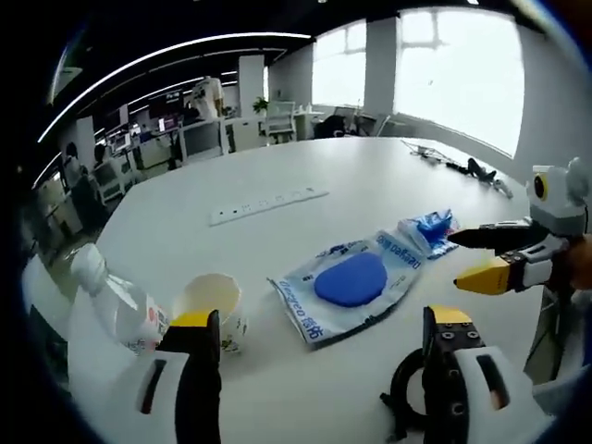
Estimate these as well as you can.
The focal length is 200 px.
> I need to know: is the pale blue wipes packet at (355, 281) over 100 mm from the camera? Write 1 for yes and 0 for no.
1
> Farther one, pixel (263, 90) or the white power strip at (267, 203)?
Pixel (263, 90).
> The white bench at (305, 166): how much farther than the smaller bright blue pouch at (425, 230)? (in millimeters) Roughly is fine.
329 mm.
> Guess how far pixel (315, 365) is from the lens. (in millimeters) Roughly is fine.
175 mm.
